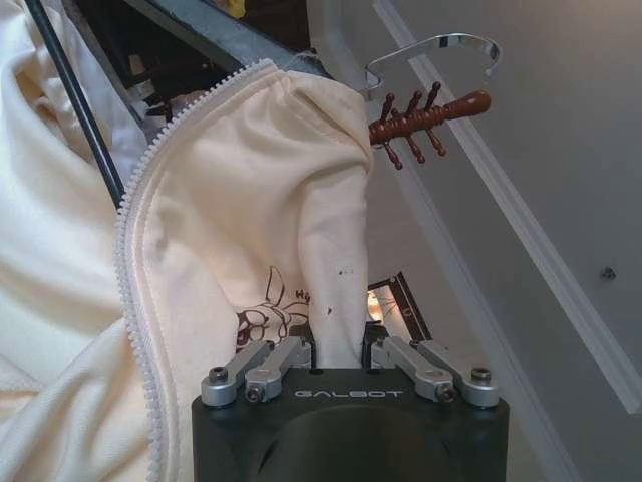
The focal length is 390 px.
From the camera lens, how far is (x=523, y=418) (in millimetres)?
3147

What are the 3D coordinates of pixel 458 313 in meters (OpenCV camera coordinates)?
(1.280, 0.633, 3.536)

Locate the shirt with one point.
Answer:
(252, 211)

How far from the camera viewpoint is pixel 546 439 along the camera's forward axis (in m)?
3.073

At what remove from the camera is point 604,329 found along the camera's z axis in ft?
7.908

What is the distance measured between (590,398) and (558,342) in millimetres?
377

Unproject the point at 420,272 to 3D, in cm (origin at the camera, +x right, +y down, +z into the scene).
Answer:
(98.2, 27.4, 371.6)

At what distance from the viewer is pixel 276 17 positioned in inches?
176.89

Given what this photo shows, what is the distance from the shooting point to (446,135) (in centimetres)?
330.5

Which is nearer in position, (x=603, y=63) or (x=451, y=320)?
(x=603, y=63)

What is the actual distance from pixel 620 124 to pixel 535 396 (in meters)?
2.232

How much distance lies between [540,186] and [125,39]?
357.6cm

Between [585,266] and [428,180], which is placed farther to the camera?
[428,180]

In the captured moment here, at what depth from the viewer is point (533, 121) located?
8.128ft

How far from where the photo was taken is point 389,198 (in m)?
4.081

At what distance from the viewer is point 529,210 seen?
2775mm

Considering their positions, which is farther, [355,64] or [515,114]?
[355,64]

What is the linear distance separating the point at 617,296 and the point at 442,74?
2.143 metres
